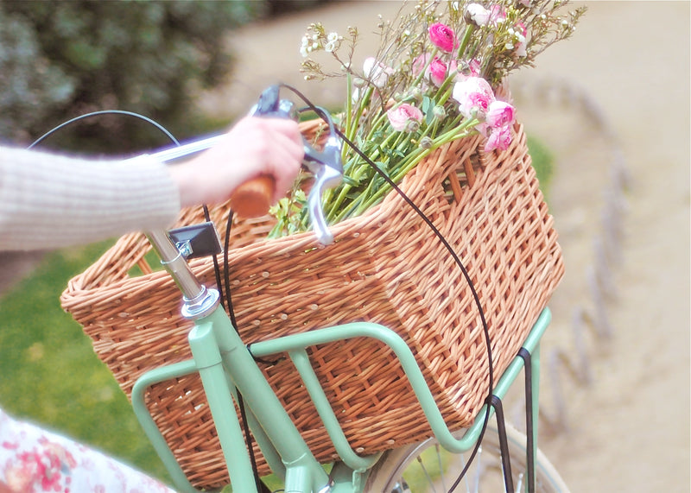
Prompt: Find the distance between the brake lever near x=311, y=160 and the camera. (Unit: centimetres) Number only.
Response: 100.7

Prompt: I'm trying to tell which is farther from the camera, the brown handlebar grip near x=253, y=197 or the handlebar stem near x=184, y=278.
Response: handlebar stem

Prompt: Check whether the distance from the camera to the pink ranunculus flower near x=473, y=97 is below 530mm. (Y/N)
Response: N

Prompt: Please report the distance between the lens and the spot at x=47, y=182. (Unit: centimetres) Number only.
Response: 88.3

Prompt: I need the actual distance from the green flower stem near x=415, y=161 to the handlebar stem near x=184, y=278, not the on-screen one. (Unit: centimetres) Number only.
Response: 24.7

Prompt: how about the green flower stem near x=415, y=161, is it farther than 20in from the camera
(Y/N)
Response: Y

